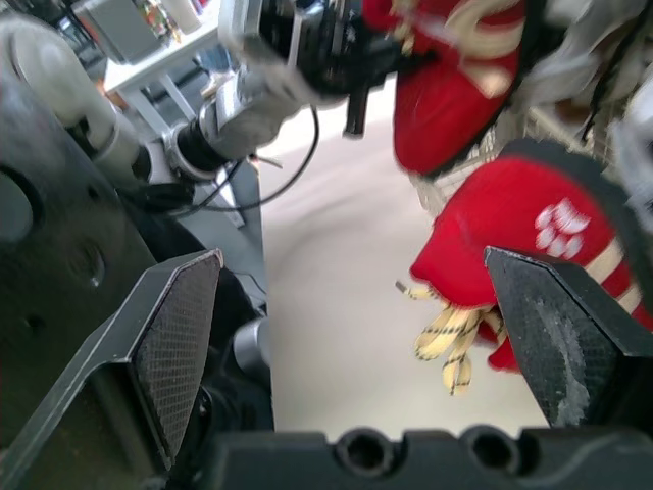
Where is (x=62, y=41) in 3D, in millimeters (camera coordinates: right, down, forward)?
(-188, -146, 285)

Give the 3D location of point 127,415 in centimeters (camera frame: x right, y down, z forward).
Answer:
(-3.2, 2.7, 6.3)

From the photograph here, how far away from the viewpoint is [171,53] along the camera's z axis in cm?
117.7

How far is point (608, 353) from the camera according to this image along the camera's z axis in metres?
0.062

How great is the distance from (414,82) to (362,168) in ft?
0.777

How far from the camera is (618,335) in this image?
0.203 ft

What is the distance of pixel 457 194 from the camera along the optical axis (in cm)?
14.7

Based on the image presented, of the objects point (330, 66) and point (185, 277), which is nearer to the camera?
point (185, 277)

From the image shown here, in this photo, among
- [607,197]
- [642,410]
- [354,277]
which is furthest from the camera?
[354,277]

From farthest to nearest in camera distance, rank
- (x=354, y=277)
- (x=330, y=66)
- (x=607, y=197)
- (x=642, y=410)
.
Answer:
(x=354, y=277) → (x=330, y=66) → (x=607, y=197) → (x=642, y=410)

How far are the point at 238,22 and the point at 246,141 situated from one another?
15.4cm

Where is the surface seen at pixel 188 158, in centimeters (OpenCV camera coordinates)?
(-13.6, -8.5, 39.5)

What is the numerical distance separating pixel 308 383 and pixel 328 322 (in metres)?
0.056

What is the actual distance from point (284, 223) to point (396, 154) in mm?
227

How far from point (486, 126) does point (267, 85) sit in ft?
0.581

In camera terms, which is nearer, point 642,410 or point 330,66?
point 642,410

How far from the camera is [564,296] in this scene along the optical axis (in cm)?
7.3

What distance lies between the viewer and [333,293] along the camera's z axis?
375mm

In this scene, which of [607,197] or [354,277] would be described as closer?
[607,197]

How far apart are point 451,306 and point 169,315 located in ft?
0.338

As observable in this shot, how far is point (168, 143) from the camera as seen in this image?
0.397 metres

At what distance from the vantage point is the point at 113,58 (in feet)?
4.126

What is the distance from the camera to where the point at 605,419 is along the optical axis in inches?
2.53
